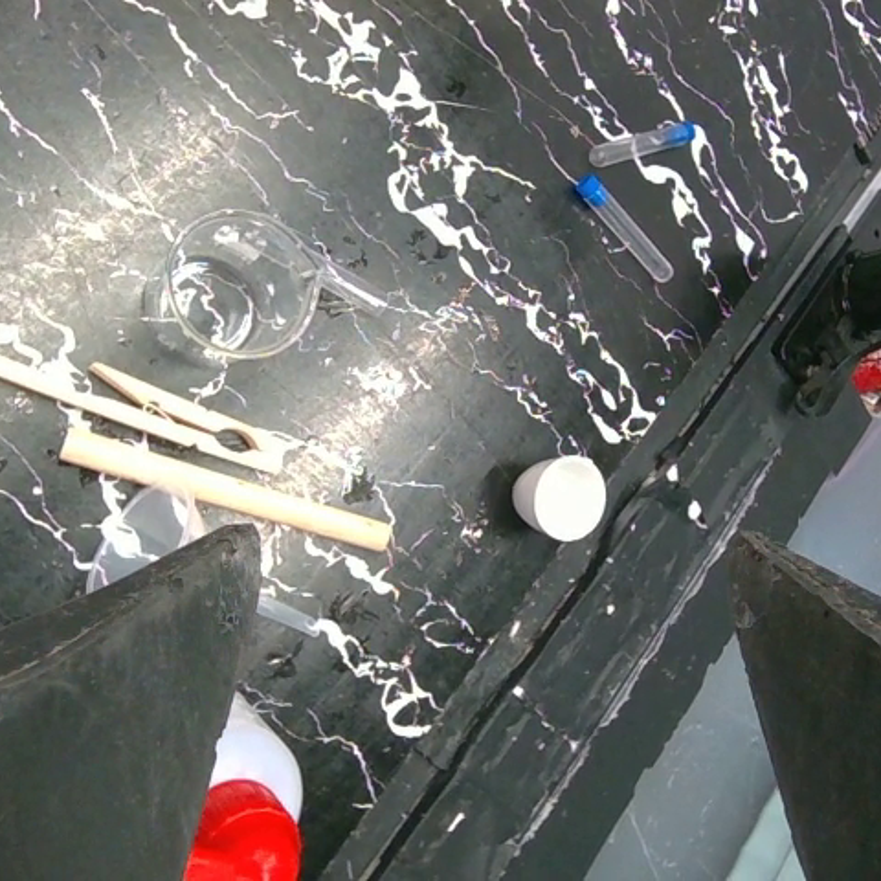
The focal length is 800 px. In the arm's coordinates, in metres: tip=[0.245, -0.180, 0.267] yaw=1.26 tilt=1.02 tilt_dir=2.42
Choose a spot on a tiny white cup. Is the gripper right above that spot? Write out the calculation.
Tiny white cup: at (558, 494)
Spot straight below the gripper: (204, 496)
Offset right in the image: about 0.173 m
Offset up in the image: about -0.002 m
Image right, in the arm's axes = (cos(yaw), sin(yaw)) = (cos(1.26), sin(1.26)) = (0.306, 0.952)
Image up, in the arm's axes = (-sin(yaw), cos(yaw)) = (-0.952, 0.306)
Move = offset right * image right + offset up * image up = 0.173 * (0.306, 0.952) + (-0.002) * (-0.952, 0.306) = (0.055, 0.164) m
Goal = tip + move = (0.245, -0.180) + (0.055, 0.164) = (0.300, -0.016) m
Distance to move = sqrt(0.055^2 + 0.164^2) = 0.173 m
Lined up (within 0.02 m)? 0.173 >= 0.02, so no
